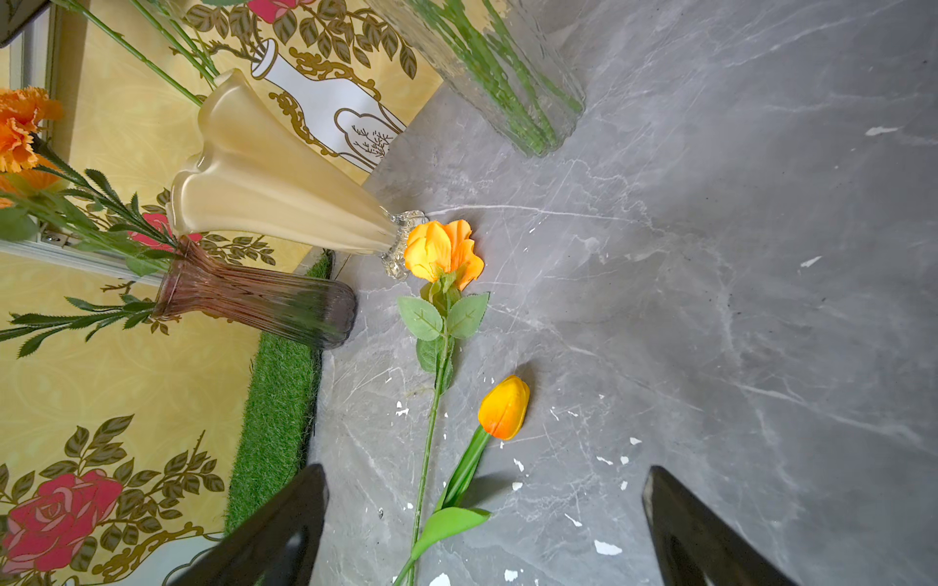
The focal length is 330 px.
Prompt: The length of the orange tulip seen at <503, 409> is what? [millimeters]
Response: 44 mm.

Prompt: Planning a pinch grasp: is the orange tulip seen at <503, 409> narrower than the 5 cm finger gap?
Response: Yes.

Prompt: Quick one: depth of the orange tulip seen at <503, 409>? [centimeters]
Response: 24 cm.

